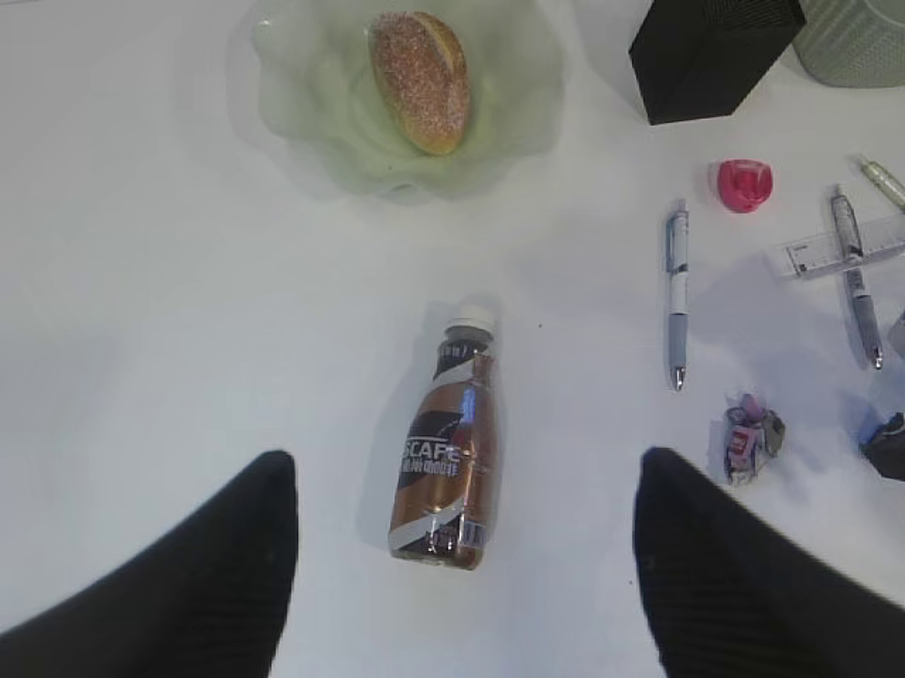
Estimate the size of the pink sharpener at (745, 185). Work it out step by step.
Real size ~ 4.0 cm
Opposite edges: (745, 160), (745, 212)
Apparent size = 212 - 160 = 52 px
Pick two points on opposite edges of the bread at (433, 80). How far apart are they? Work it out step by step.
Real size ~ 6.4 cm
Opposite edges: (379, 89), (466, 75)
Apparent size = sqrt((466 - 379)**2 + (89 - 75)**2) = 88 px
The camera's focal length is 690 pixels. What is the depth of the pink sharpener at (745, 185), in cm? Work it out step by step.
Distance = focal length * real size / apparent size = 690 * 4.0 / 52 = 53.1 cm
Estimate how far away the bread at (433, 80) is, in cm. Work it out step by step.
Distance = focal length * real size / apparent size = 690 * 6.4 / 88 = 50.2 cm
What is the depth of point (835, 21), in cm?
53.1
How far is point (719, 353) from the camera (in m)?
0.507
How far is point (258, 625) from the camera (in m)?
0.100
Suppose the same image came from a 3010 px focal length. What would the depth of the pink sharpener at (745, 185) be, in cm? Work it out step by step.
Distance = focal length * real size / apparent size = 3010 * 4.0 / 52 = 231.5 cm
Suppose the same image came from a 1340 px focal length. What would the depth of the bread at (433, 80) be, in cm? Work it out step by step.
Distance = focal length * real size / apparent size = 1340 * 6.4 / 88 = 97.5 cm
